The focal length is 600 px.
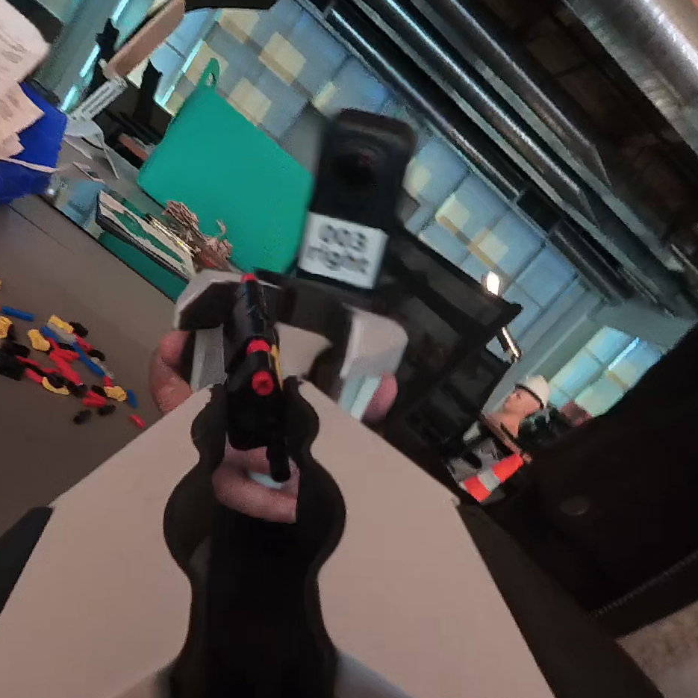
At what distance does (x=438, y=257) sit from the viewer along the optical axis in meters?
1.421

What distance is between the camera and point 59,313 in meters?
0.453

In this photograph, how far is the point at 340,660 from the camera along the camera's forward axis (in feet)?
0.218

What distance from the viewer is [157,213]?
1.252 m

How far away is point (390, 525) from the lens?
9.0 cm

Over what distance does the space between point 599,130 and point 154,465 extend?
621.3 cm

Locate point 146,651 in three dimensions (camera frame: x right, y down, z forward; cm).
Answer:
(-2.4, 3.6, 6.4)

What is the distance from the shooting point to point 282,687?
0.762 feet

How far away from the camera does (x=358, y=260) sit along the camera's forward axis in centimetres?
32.4

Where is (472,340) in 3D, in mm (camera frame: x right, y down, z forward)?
(241, -6, 1298)

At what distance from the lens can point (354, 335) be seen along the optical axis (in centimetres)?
19.3

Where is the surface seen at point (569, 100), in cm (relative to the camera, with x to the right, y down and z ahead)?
(172.9, -195.5, 564.2)

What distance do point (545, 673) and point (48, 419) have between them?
1.022 feet

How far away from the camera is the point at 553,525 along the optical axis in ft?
1.102
